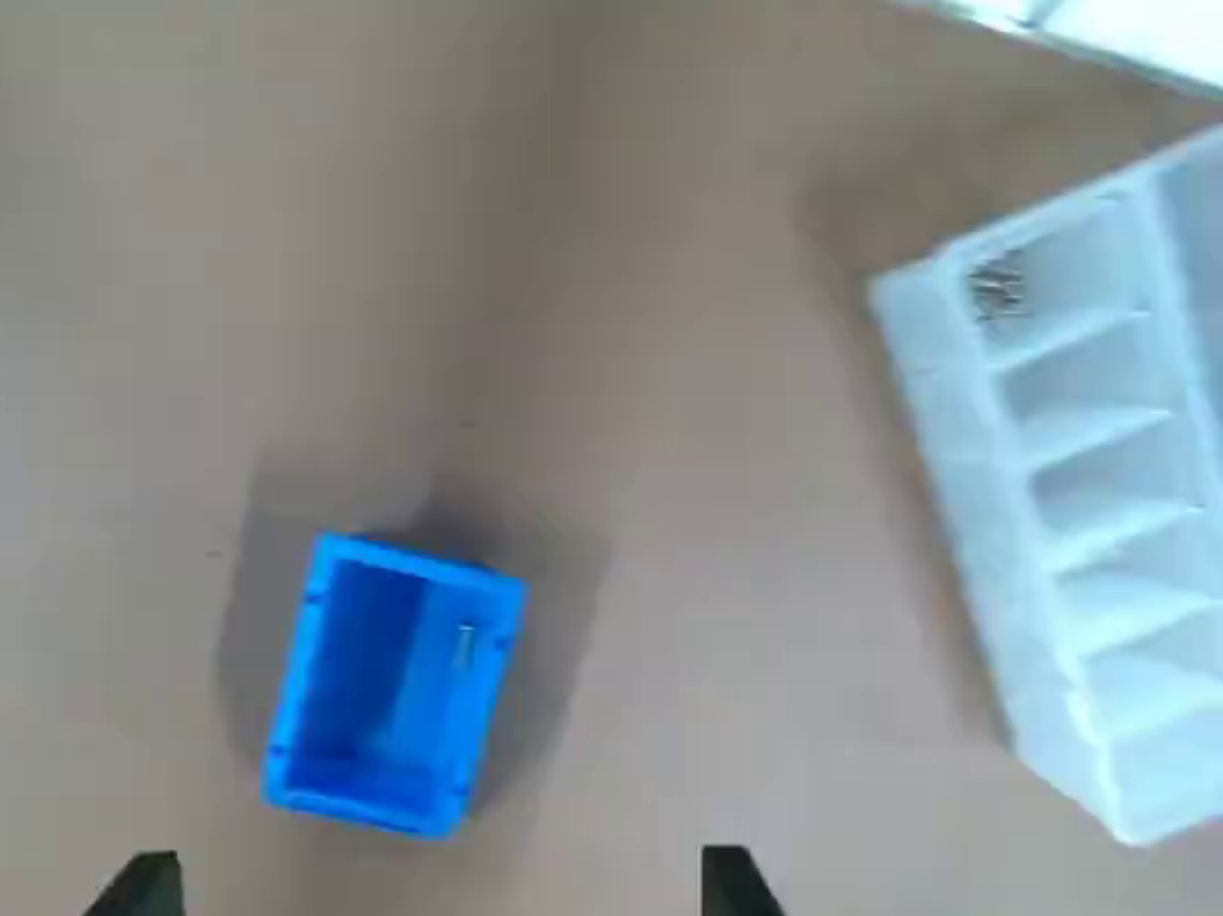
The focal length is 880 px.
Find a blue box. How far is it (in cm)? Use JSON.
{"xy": [389, 689], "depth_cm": 55.3}
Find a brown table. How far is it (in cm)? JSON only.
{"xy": [42, 337], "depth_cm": 51.3}
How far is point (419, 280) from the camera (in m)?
0.519
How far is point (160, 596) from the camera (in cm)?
54.1
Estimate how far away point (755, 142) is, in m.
0.515
